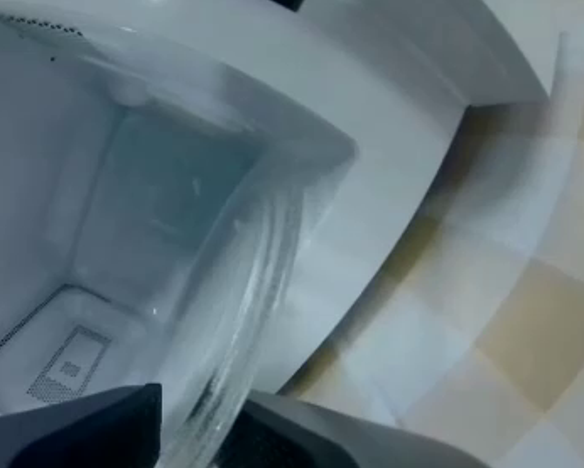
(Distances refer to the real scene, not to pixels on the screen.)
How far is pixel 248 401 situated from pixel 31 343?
28.6 centimetres

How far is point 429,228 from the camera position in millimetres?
111

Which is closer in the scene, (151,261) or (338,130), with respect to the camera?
(338,130)

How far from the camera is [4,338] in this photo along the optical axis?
13.3cm

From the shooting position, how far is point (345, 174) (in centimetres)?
8.7

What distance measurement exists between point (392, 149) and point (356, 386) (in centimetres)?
9.0

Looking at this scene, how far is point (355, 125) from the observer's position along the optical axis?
0.270ft

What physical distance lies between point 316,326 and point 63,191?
0.306 metres

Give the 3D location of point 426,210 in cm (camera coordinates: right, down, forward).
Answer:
(5.9, -1.1, 11.6)

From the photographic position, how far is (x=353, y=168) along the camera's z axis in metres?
0.086

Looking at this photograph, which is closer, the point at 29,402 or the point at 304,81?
the point at 304,81

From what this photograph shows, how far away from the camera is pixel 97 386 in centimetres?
19.8

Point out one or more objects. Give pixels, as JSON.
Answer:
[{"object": "clear glass turntable plate", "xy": [243, 308]}]

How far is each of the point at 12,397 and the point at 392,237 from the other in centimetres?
31.1

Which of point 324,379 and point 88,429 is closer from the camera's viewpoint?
point 88,429

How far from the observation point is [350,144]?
8.5 centimetres

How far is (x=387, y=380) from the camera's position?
0.091m

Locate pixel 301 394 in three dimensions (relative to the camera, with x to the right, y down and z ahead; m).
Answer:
(0.009, 0.080, 0.119)
